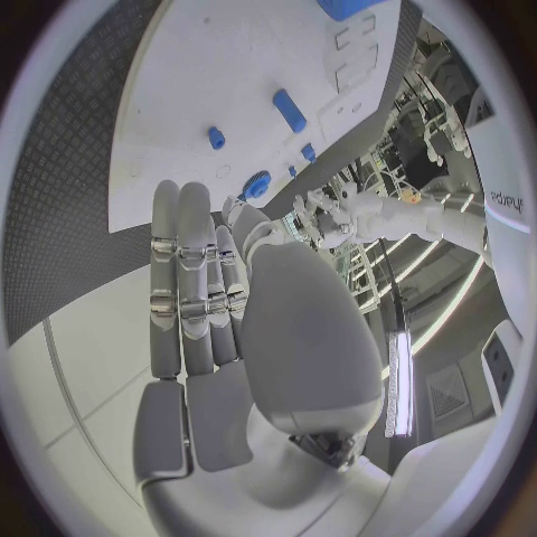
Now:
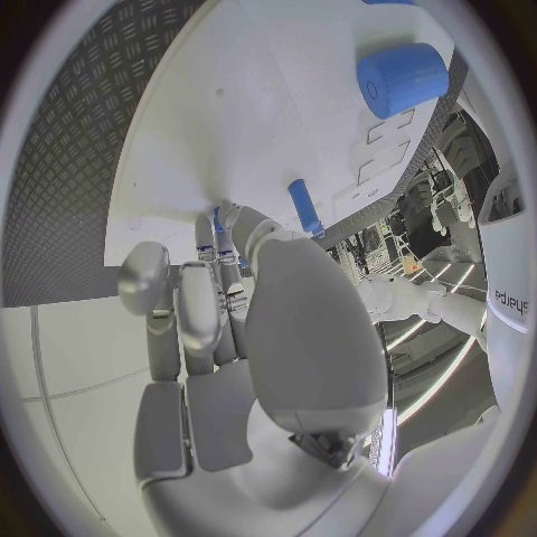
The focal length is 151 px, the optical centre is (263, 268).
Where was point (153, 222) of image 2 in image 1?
[153, 158]
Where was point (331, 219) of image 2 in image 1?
[321, 143]
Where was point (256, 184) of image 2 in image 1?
[243, 101]
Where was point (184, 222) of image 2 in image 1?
[181, 153]
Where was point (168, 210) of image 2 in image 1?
[166, 142]
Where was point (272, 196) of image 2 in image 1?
[259, 113]
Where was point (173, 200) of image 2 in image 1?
[171, 129]
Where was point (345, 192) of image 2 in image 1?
[328, 107]
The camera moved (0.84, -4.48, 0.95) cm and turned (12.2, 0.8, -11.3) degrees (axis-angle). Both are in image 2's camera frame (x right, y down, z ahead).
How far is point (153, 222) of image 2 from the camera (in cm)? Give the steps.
Match in image 1: (153, 158)
Lens distortion: too large to triangulate
Depth by eye ≈ 11.1 cm
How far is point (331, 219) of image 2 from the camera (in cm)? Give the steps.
Match in image 1: (321, 143)
Lens distortion: too large to triangulate
Depth by eye ≈ 28.1 cm
